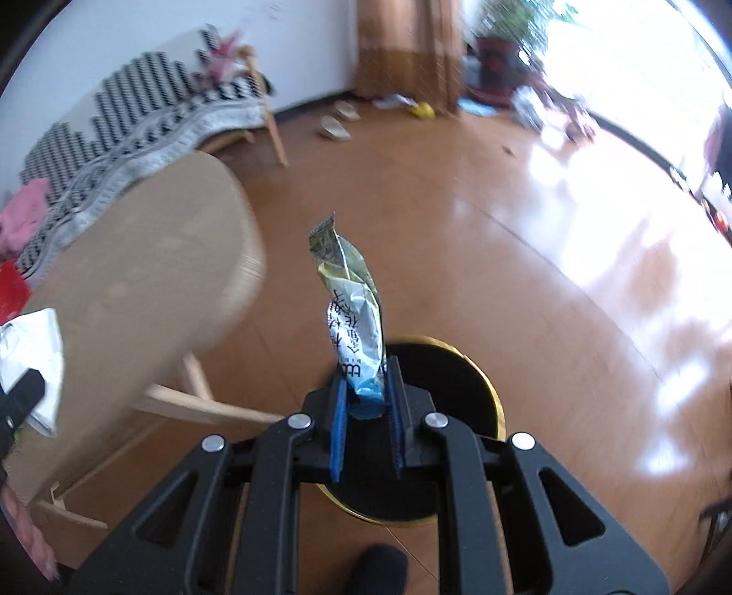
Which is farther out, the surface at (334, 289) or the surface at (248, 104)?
the surface at (248, 104)
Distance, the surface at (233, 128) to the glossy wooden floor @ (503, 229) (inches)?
42.5 inches
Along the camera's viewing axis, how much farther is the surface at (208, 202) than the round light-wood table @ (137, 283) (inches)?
2.4 inches
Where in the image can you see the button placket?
No button placket in view, so I can't say.
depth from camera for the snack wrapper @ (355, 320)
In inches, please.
4.5 inches
